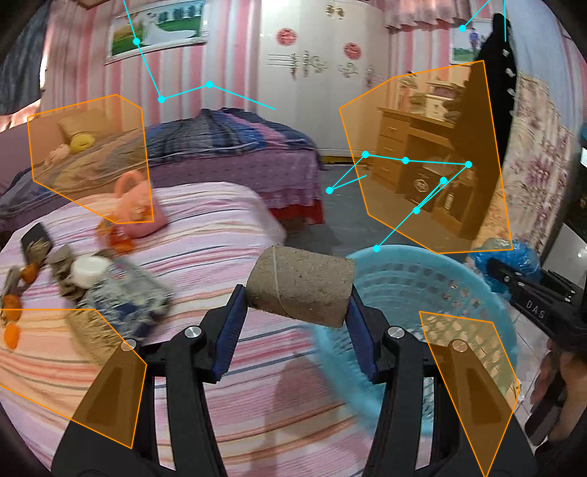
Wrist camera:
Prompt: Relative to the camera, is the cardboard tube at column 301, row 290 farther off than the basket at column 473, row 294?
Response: No

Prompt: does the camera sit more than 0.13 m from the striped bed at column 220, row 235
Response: Yes

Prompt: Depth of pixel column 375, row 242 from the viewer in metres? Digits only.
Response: 1.204

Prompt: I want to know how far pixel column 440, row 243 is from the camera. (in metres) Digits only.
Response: 1.225

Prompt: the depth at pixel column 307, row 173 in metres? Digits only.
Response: 0.931

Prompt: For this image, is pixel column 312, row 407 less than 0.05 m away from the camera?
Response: No

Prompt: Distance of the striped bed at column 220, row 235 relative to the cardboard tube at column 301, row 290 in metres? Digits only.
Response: 0.214

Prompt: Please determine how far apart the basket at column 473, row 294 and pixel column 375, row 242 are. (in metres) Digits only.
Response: 0.992

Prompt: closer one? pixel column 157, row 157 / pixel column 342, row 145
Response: pixel column 157, row 157

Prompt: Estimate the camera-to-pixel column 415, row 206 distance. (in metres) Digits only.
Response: 1.669

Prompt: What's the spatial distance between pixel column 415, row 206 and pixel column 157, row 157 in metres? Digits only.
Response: 1.795

